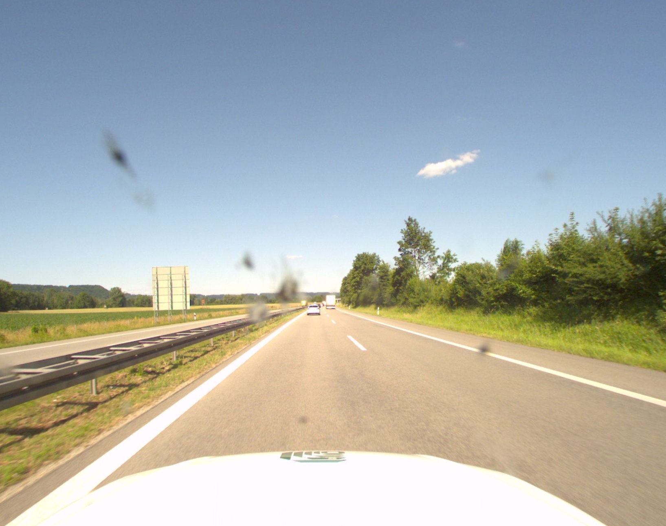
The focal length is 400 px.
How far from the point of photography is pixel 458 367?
30.3 feet

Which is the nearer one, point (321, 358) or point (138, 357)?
point (138, 357)

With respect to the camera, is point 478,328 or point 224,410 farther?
point 478,328

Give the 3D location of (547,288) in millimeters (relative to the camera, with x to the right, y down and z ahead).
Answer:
(10861, 1373, 20986)

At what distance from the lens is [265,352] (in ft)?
40.1

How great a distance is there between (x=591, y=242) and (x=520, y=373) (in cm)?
1266

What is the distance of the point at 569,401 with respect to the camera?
6.14m

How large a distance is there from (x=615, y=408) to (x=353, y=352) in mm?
7116

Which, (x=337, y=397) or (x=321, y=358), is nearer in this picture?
(x=337, y=397)

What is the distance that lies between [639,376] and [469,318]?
2045 centimetres

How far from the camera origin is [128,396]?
20.3 feet

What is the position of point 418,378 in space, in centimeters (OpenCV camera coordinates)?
(171, 233, 800)

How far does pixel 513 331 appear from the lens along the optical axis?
758 inches

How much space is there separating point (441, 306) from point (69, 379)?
35.3 m

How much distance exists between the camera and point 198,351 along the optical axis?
12.4 m

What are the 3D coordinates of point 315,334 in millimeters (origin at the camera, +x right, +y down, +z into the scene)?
(-928, 3542, 19274)

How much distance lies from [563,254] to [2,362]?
913 inches

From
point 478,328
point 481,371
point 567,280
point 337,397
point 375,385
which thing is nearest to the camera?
point 337,397

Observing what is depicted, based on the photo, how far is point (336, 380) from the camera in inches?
304

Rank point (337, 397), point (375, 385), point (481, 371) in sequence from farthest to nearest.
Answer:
point (481, 371), point (375, 385), point (337, 397)

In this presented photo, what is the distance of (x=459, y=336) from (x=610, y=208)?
7.74 m

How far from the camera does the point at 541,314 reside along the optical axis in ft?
67.3

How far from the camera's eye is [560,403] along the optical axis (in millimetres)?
5979
